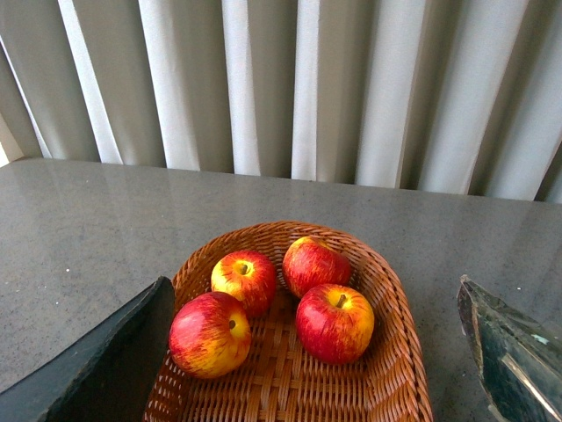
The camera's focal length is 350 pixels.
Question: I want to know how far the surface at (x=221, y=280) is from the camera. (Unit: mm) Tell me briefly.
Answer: Roughly 362 mm.

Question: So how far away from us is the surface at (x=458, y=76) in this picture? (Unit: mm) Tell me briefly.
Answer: Looks like 571 mm.

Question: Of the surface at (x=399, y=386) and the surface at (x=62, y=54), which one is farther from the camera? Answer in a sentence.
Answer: The surface at (x=62, y=54) is more distant.

